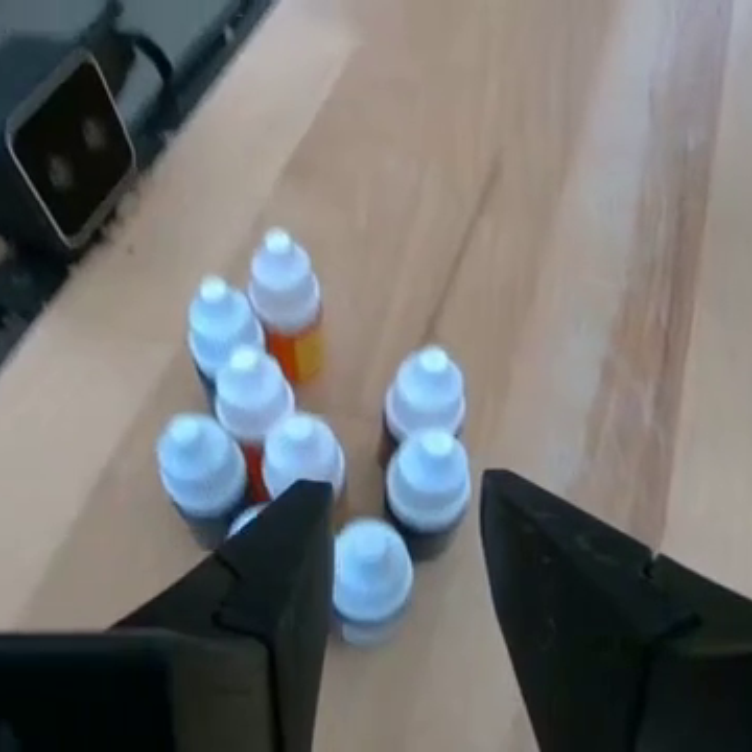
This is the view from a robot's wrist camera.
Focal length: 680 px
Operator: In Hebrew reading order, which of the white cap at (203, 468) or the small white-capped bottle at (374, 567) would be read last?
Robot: The white cap.
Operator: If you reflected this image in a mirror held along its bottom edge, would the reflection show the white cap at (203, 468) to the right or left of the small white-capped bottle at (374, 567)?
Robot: Left.
